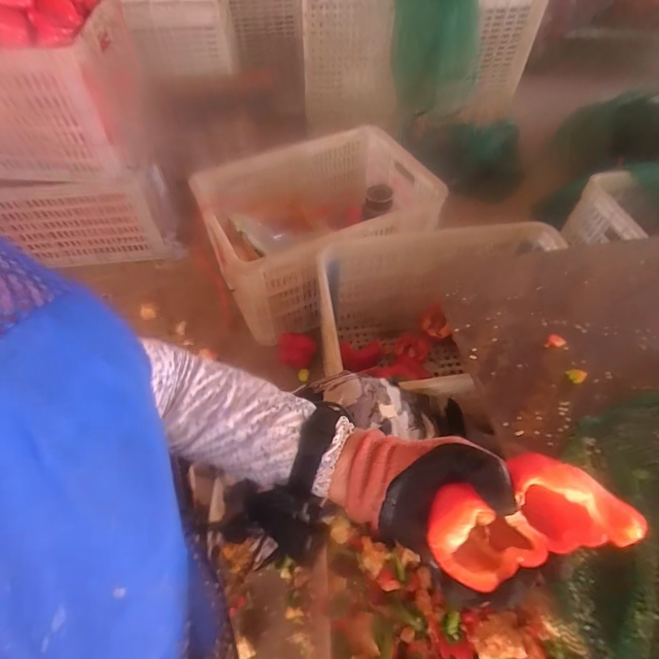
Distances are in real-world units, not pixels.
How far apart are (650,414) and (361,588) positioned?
1.436 feet

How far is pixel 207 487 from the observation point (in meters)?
0.425

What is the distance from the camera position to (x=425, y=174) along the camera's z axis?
38.28 inches

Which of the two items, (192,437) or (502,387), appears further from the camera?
(502,387)

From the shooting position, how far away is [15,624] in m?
0.145

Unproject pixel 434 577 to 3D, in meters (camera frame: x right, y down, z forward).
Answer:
(0.141, 0.335, 0.516)

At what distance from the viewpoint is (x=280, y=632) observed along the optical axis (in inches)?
25.71

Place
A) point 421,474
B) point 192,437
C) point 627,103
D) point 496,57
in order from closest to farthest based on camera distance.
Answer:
point 421,474 → point 192,437 → point 627,103 → point 496,57

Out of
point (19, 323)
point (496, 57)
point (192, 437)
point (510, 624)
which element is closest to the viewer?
point (19, 323)

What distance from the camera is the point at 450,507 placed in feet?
0.865

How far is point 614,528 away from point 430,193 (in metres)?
0.855

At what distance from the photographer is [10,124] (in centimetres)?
72.3

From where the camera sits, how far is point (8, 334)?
0.548ft

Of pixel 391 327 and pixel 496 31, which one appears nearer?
pixel 391 327

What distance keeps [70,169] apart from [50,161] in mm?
36

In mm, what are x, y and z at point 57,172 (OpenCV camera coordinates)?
(-587, -340, 827)

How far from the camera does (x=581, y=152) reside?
53.62 inches

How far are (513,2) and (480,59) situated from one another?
187 millimetres

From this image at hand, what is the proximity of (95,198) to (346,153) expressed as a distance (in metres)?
0.658

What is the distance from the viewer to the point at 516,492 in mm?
252

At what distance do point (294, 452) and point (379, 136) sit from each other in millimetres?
1032

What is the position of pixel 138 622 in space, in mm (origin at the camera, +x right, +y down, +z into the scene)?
(-92, 142, 185)

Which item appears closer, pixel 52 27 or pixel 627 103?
pixel 52 27
